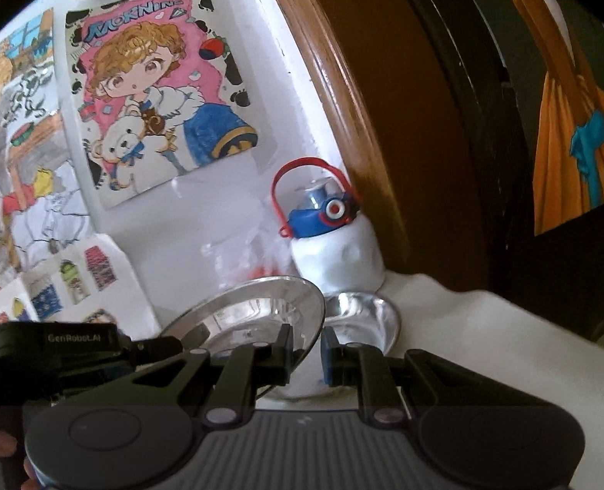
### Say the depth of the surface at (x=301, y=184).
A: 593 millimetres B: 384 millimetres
B

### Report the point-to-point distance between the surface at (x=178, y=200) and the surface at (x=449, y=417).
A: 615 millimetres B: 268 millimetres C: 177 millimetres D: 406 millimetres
D

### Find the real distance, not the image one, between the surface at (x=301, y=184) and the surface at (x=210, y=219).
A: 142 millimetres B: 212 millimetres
A

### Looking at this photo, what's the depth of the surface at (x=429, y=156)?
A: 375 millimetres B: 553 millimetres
A

